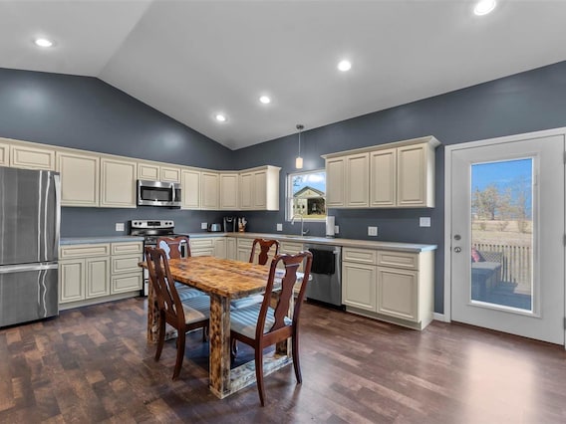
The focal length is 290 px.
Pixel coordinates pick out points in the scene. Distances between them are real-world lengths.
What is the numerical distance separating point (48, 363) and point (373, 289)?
3.28 metres

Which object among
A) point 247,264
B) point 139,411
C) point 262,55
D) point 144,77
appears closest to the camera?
point 139,411

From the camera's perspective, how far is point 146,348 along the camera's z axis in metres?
2.64

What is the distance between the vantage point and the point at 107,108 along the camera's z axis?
4.49m

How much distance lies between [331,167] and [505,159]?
1.97 meters

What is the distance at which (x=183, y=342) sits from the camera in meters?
2.12

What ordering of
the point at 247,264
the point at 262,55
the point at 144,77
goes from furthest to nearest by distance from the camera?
the point at 144,77, the point at 262,55, the point at 247,264

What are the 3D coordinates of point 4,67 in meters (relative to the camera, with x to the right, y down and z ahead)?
(-3.55, -1.84, 3.54)

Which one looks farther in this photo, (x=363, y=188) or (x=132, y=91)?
(x=132, y=91)

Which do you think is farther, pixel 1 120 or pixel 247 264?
pixel 1 120

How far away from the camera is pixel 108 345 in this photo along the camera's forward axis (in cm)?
268

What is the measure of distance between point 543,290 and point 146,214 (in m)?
5.34

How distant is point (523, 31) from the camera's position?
8.68ft

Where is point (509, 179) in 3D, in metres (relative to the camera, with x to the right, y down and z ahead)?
(2.38, -0.34, 3.16)

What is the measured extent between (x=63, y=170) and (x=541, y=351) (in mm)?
5749

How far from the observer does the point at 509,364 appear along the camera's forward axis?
252 centimetres

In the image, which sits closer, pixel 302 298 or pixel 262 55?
pixel 302 298

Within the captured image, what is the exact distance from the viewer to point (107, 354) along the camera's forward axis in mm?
2501

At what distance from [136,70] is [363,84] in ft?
10.3

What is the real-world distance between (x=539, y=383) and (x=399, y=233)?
196 cm

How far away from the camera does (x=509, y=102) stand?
3152 mm

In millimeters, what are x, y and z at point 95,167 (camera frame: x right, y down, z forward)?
(-2729, -642, 4094)

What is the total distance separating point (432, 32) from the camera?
2.76m
